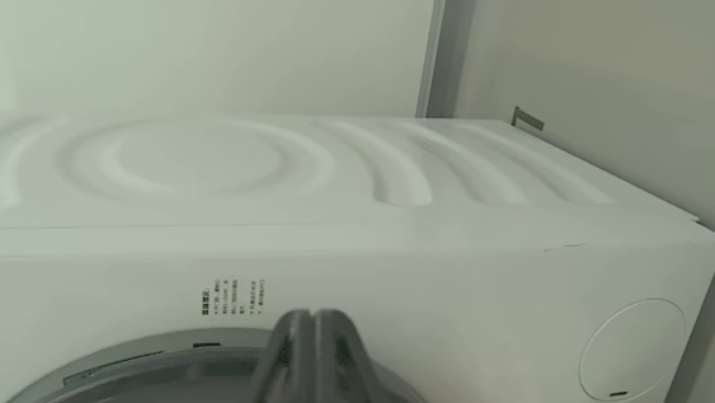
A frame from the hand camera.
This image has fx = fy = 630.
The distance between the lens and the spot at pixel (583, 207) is 548 mm.
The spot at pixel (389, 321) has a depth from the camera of 451 mm.
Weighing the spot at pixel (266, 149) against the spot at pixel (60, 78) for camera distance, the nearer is the spot at pixel (266, 149).
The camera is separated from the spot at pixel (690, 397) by 580 mm.
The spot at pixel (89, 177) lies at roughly 529 mm from the camera.
